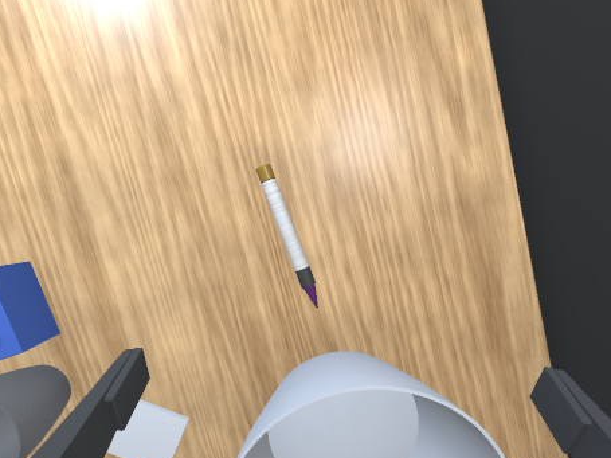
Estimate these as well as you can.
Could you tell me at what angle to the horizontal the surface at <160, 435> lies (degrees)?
0
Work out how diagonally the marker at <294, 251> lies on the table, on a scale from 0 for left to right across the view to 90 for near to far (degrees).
69
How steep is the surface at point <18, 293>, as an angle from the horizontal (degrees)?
90
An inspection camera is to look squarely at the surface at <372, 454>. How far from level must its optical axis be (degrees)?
90
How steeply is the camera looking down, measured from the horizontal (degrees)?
87
